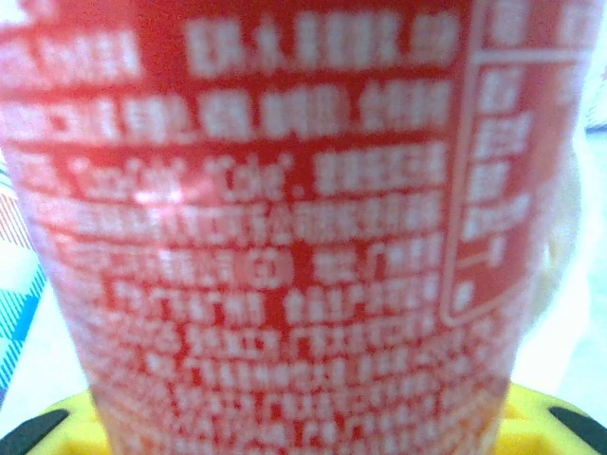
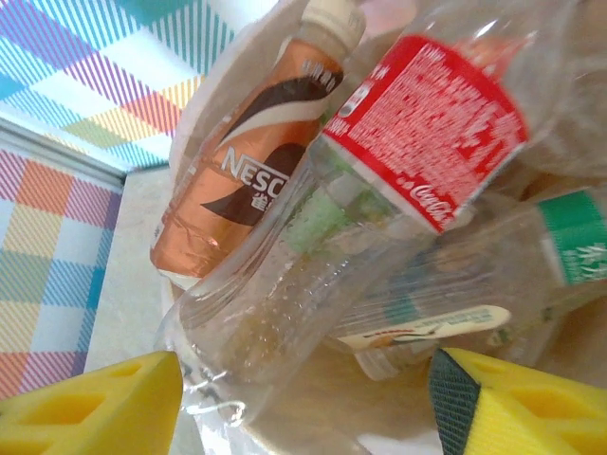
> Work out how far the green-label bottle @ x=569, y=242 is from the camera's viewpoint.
0.146 metres
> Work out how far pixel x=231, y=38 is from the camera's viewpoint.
0.415 metres
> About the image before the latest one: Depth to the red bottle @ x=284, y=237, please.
0.045 metres
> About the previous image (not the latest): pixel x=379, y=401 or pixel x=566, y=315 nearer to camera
pixel x=379, y=401
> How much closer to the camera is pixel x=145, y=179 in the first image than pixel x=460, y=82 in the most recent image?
0.073 metres
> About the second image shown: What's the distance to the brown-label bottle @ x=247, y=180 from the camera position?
0.177 metres
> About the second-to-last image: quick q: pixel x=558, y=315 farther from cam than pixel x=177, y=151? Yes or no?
yes
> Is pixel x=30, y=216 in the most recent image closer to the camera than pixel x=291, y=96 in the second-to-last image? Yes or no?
no
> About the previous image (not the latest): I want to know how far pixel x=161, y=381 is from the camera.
0.051 metres
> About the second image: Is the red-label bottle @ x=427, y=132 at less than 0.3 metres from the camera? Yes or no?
yes
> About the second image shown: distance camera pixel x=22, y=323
0.671 metres
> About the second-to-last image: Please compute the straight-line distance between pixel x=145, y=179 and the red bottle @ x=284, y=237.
0.018 metres
